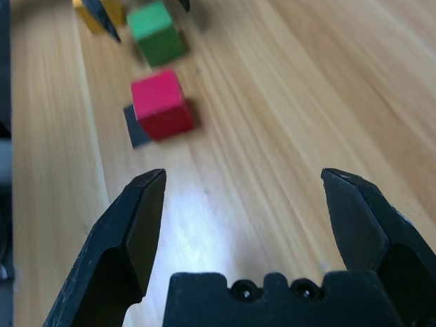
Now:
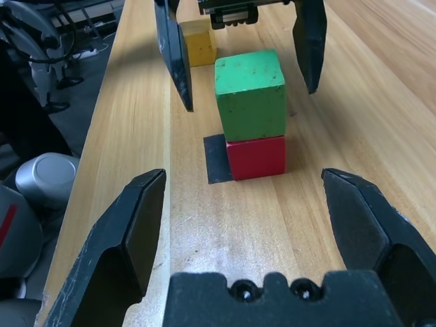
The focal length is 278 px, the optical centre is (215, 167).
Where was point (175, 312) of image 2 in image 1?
on the gripper
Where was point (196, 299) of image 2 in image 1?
on the gripper
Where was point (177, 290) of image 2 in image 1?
on the gripper
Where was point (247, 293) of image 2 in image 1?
on the gripper
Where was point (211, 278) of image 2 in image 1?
on the gripper
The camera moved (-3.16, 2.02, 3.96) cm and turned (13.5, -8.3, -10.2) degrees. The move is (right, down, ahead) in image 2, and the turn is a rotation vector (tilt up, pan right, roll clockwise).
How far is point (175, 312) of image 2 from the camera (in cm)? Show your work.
In image 1: it moves with the camera, so can't triangulate
Estimated depth ≈ 5.6 cm
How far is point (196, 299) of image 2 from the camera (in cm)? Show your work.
In image 1: it moves with the camera, so can't triangulate
Estimated depth ≈ 5.8 cm
